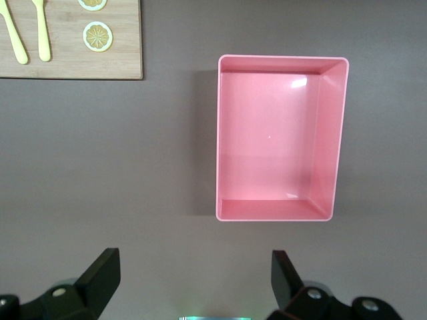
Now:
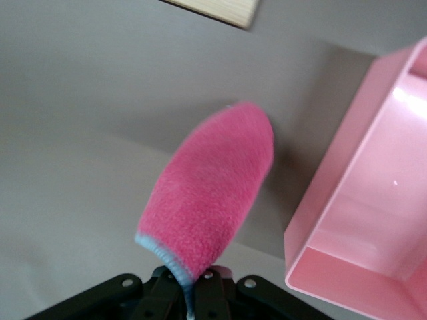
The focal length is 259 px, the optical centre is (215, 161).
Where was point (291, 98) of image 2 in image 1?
[184, 109]
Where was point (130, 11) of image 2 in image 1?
[71, 92]
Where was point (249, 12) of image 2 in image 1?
[139, 70]
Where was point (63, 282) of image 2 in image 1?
hidden
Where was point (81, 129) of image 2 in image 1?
[61, 176]
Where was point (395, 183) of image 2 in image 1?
[269, 136]
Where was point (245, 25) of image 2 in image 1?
[140, 78]
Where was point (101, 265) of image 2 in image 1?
hidden
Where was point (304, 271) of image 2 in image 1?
[232, 211]
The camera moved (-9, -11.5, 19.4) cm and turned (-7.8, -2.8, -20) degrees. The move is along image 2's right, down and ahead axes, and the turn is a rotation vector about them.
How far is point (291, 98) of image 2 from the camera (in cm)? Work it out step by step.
In image 1: (184, 109)
Lens distortion: small
Without the rotation = (184, 109) rotated by (7.8, 2.8, 20) degrees = (222, 66)
Shift in x = 222 - 291 = -69 px
Pixels from centre = 222 - 215 = 7 px
Depth = (focal length × move right - pixels from centre × move ahead) / shift = (259 × (-9) - 7 × 19.4) / (-69) = (-2331 - 135.8) / (-69) = -2466.8 / (-69) = 35.8 cm
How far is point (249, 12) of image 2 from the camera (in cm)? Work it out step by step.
In image 1: (139, 70)
Lens distortion: small
Without the rotation = (139, 70) rotated by (7.8, 2.8, 20) degrees = (192, 10)
Shift in x = 192 - 249 = -57 px
Pixels from centre = 192 - 215 = -23 px
Depth = (focal length × move right - pixels from centre × move ahead) / shift = (259 × (-9) - (-23) × 19.4) / (-57) = (-2331 - (-446.2)) / (-57) = -1884.8 / (-57) = 33.1 cm
